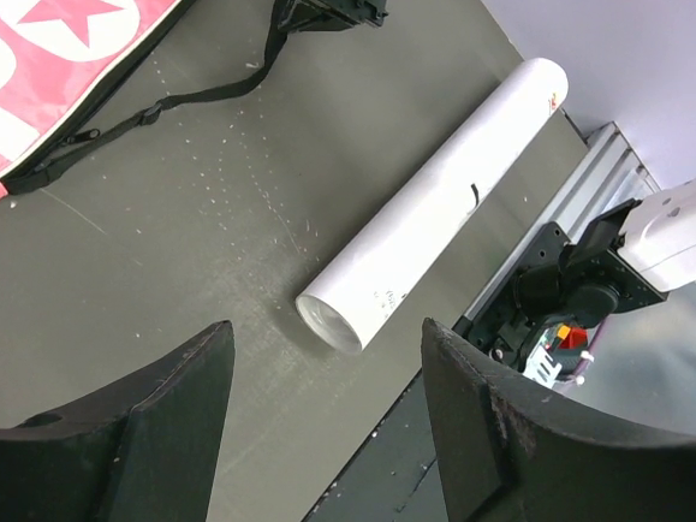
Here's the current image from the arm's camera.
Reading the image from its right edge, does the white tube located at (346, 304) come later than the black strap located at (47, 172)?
No.

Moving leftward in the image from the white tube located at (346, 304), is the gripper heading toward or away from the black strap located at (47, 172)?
Toward.

